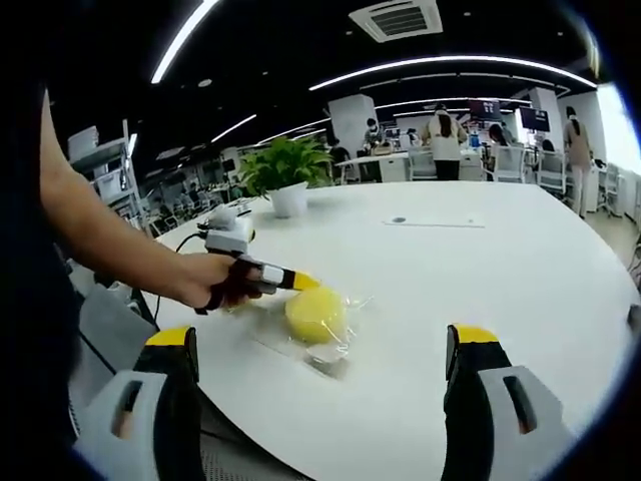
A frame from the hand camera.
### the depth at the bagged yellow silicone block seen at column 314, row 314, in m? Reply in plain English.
The bagged yellow silicone block seen at column 314, row 314 sits 0.26 m from the camera.

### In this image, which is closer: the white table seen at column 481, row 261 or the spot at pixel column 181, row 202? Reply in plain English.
Between the white table seen at column 481, row 261 and the spot at pixel column 181, row 202, the one closer to the camera is the white table seen at column 481, row 261.

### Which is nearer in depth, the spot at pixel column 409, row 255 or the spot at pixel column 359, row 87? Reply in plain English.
Looking at the spot at pixel column 409, row 255 and the spot at pixel column 359, row 87, what sits nearer the lens is the spot at pixel column 409, row 255.

